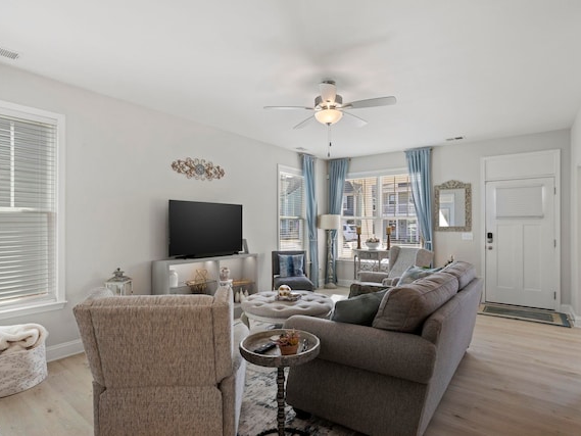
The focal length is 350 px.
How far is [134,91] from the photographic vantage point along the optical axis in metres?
3.60

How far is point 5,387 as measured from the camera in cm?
264

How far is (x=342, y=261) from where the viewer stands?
7069 millimetres

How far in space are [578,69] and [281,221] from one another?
175 inches

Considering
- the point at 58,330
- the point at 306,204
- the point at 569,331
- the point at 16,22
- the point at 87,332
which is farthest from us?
the point at 306,204

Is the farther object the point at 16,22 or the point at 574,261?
the point at 574,261

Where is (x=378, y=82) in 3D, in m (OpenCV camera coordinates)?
(0.84, -1.30, 3.29)

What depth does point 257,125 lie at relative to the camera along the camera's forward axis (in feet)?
15.6

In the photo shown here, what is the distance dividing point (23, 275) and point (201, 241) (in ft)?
6.00

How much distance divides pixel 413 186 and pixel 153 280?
4472 mm

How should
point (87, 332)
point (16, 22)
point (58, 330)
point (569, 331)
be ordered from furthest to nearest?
point (569, 331) > point (58, 330) > point (16, 22) > point (87, 332)

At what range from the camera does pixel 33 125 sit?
3280 millimetres

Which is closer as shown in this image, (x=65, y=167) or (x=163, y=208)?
(x=65, y=167)

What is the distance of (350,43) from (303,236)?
14.7 feet

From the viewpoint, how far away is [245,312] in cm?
345

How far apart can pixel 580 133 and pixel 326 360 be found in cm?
409

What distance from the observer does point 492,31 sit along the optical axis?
7.96ft

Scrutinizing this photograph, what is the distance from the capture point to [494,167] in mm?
5412

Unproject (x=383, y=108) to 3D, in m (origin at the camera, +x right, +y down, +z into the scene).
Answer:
(1.09, -1.28, 4.03)

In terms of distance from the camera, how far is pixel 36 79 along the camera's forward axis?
3250 mm

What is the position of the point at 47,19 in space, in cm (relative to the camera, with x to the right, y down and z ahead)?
(-163, -133, 235)

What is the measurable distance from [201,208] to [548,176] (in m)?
4.97

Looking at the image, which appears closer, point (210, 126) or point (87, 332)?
point (87, 332)
